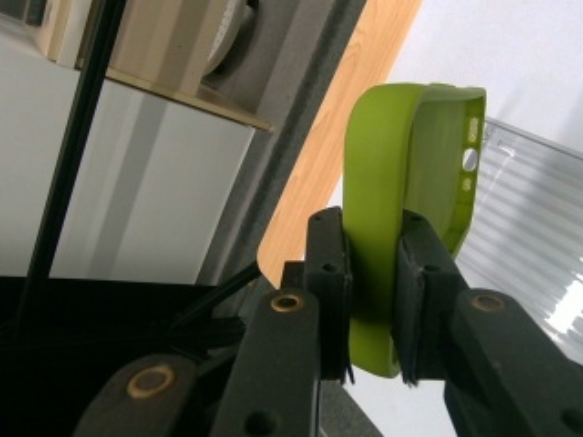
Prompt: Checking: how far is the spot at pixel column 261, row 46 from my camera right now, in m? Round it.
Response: ~1.68 m.

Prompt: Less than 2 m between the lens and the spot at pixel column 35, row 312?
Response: Yes.

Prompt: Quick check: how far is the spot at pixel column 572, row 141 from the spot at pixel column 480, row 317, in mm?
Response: ~249 mm.

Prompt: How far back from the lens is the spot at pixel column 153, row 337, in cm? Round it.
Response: ~127 cm.

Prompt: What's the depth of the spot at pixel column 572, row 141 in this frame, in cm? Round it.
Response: ~25 cm.

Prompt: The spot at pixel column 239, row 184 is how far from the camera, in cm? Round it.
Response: ~157 cm.

